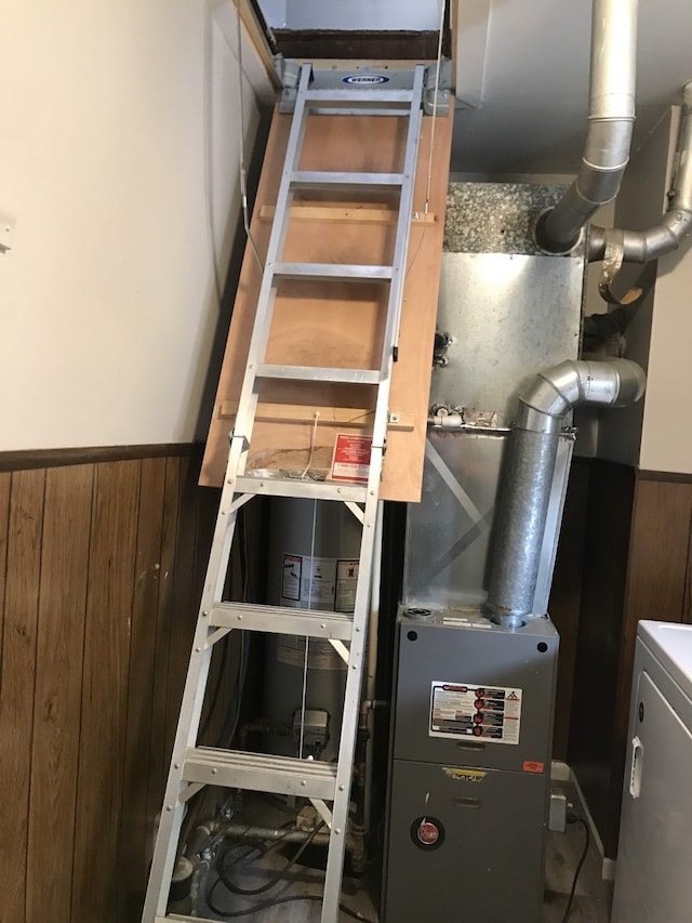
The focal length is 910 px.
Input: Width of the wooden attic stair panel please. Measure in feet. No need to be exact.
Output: 2 feet
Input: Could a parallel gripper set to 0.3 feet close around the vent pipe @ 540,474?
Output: nope
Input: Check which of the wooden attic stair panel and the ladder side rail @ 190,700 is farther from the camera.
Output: the wooden attic stair panel
